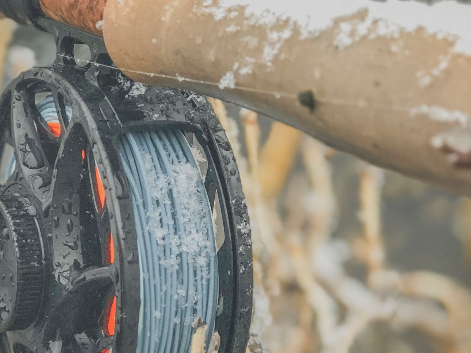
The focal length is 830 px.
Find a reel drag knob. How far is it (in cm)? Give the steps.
Pixel: (8, 262)
Endpoints: (5, 194), (10, 330)
Apparent size = sqrt((10 - 5)^2 + (330 - 194)^2) = 136 px
Real size: about 3.3 cm
Distance from the camera = focal length * real size / apparent size = 830 * 3.3 / 136 = 20.1 cm
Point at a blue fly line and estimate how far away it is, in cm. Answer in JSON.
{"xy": [160, 262], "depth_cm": 17.8}
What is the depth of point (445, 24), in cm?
12.7
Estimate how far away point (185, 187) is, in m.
0.187
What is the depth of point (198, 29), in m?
0.153
